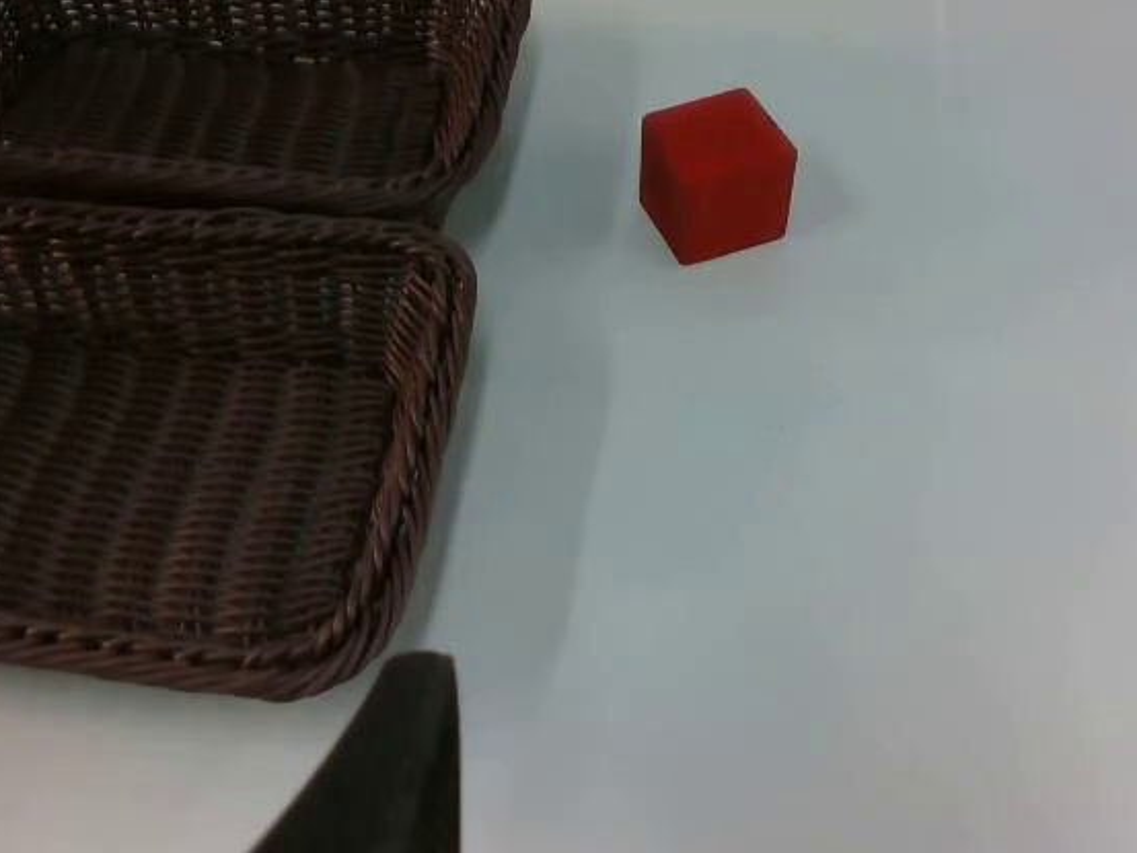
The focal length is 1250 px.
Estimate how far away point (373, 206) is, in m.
0.48
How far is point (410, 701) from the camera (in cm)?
10.3
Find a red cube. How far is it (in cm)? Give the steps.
Pixel: (716, 159)
Edges: (642, 197), (796, 152)
Span in the image = √((796 - 642)² + (197 - 152)²) = 160 px
Actual span ≈ 7.1 cm
Distance = focal length × actual span / span in the image = 1250 × 7.1 / 160 = 55.5 cm
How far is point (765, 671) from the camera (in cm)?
41.4
